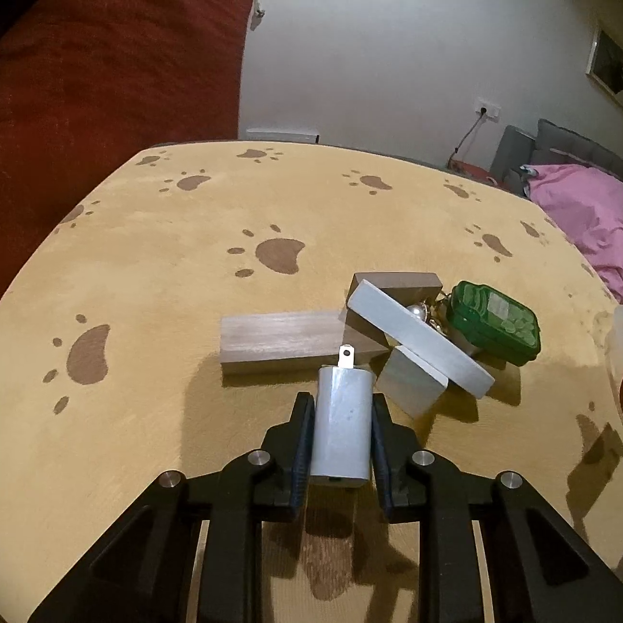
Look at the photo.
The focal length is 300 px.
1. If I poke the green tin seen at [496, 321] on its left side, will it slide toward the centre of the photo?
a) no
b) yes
a)
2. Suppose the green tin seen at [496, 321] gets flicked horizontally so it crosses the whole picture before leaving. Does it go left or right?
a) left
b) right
a)
